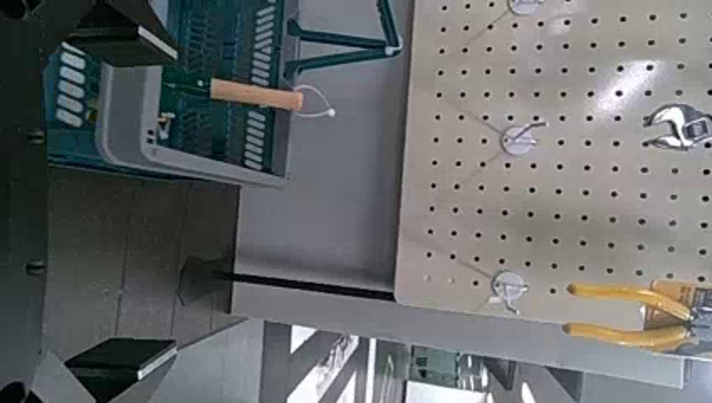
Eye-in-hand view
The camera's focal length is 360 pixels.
> Find the pegboard. Give the pixel, then the depth in cm.
column 554, row 151, 42 cm
> Locate the wrench and estimate the distance from the camera (cm).
column 677, row 125, 32 cm
